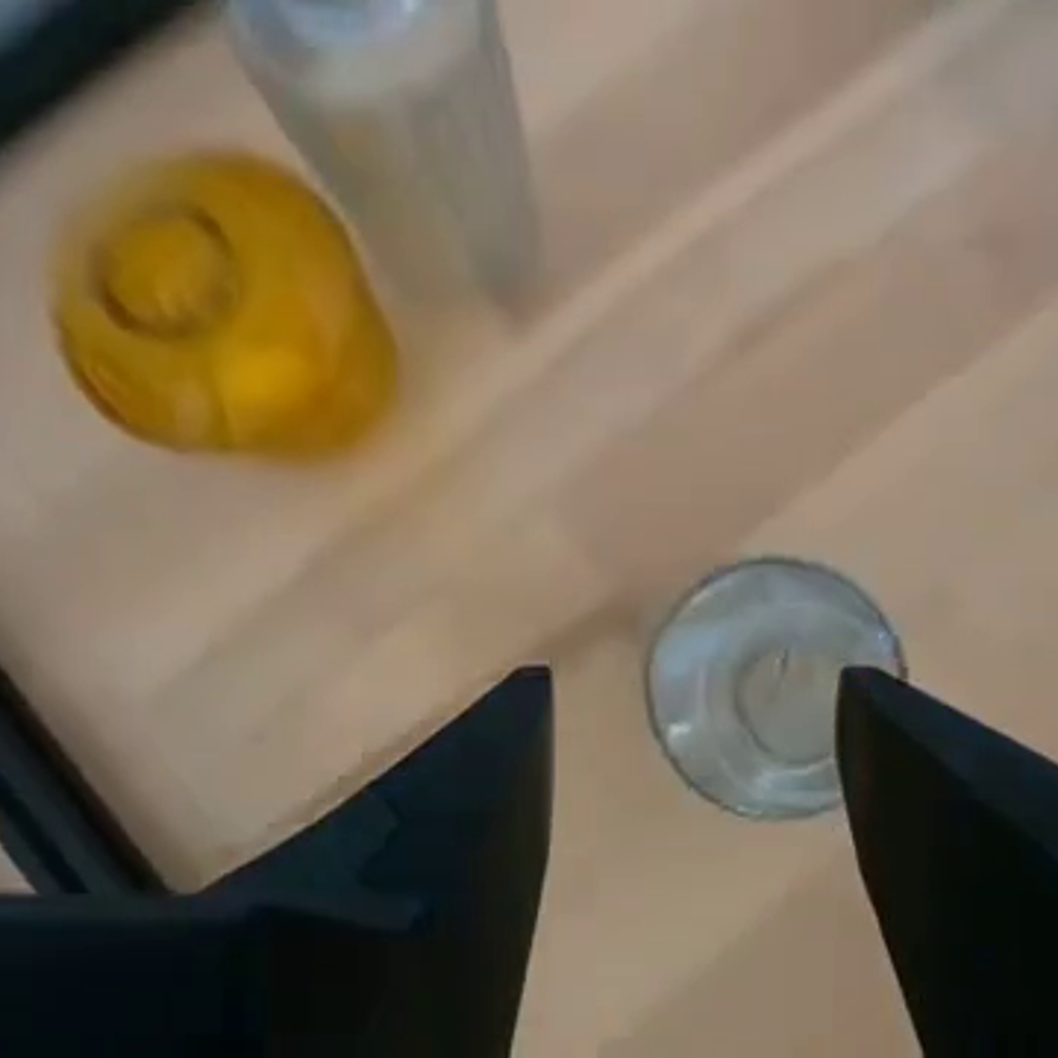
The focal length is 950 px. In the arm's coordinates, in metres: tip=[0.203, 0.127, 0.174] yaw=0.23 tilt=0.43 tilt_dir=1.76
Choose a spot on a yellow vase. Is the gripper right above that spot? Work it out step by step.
Yellow vase: at (227, 342)
Where the gripper would land: (677, 691)
Gap right in the picture ≈ -0.090 m
Gap up in the picture ≈ 0.070 m
Picture right, in the arm's axes = (cos(yaw), sin(yaw)) = (cos(0.23), sin(0.23)) = (0.974, 0.228)
Picture up, in the arm's axes = (-sin(yaw), cos(yaw)) = (-0.228, 0.974)
Move = gap right × picture right + gap up × picture up = -0.090 × (0.974, 0.228) + 0.070 × (-0.228, 0.974) = (-0.104, 0.048) m
Target = tip + move = (0.203, 0.127) + (-0.104, 0.048) = (0.099, 0.175) m
Length of the move = √((-0.104)² + 0.048²) = 0.115 m
Lined up (within 0.02 m)? 0.115 ≥ 0.02, so no
